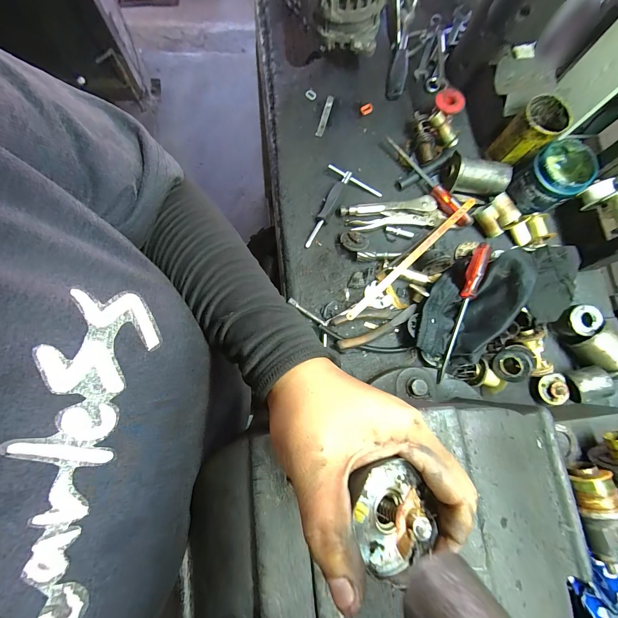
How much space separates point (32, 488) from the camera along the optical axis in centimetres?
12.7

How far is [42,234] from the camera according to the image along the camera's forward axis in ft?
0.453

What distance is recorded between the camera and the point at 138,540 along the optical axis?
0.167m

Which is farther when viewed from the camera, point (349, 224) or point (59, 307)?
point (349, 224)

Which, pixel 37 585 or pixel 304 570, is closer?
pixel 37 585

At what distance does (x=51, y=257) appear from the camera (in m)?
0.140

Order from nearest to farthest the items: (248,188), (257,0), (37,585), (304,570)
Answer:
(37,585)
(304,570)
(257,0)
(248,188)

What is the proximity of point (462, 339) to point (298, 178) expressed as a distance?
40.3cm

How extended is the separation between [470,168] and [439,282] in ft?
0.693

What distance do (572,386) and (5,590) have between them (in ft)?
2.108

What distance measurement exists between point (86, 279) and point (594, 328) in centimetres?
64.9

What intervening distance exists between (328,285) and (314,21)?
0.497m

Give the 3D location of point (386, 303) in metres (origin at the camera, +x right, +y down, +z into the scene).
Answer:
(0.133, -0.010, 0.502)

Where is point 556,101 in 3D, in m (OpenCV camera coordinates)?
(0.403, -0.337, 0.476)

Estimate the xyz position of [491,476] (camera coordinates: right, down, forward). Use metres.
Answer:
(0.130, 0.120, 0.208)

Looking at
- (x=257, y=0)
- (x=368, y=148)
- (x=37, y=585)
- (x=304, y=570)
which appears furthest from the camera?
(x=257, y=0)

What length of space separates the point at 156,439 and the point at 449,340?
0.419 metres

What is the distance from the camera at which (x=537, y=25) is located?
43.0 centimetres

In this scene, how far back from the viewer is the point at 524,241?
519 mm

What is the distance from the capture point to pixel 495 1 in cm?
44.1

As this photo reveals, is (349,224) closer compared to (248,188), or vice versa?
(349,224)

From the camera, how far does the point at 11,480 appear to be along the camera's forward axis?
12.0cm

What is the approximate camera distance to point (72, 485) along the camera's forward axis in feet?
0.464
